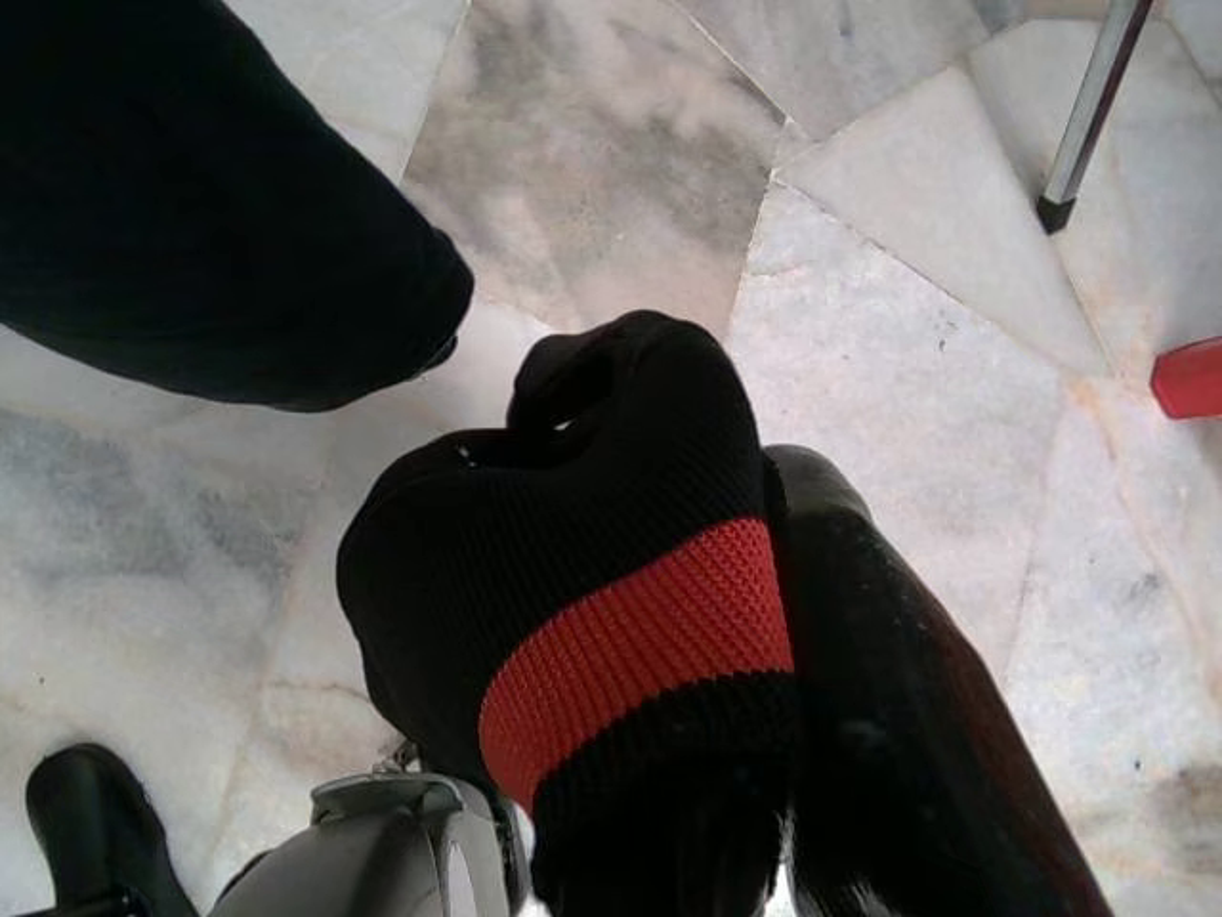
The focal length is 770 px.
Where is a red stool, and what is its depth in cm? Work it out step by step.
Position in the image: (1186, 381)
Edges: (1186, 346), (1186, 417)
Span in pixels = 417 - 346 = 71 px
Physical span ≈ 6.4 cm
Distance = focal length × physical span / span in pixels = 770 × 6.4 / 71 = 69.4 cm
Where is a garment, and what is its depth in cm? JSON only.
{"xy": [562, 600], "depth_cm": 6.1}
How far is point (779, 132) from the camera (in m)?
0.676
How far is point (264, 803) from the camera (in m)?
0.555
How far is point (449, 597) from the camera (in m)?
0.068
